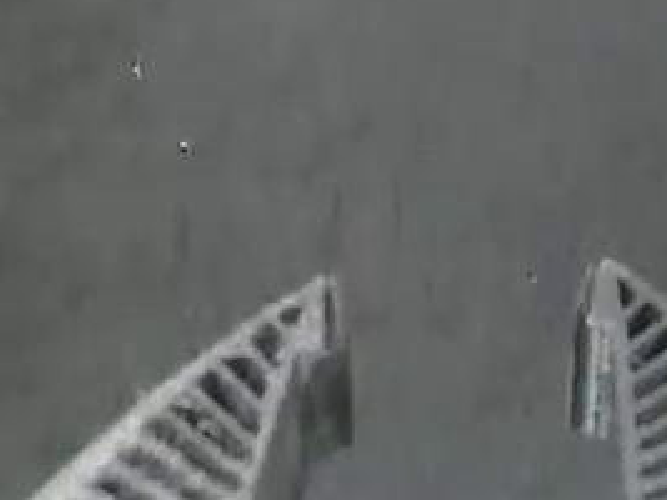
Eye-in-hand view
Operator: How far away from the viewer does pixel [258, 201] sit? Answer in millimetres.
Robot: ~252 mm
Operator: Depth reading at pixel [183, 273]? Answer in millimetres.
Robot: ~245 mm
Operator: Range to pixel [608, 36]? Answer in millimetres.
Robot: ~265 mm
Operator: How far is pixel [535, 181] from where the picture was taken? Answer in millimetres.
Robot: ~248 mm
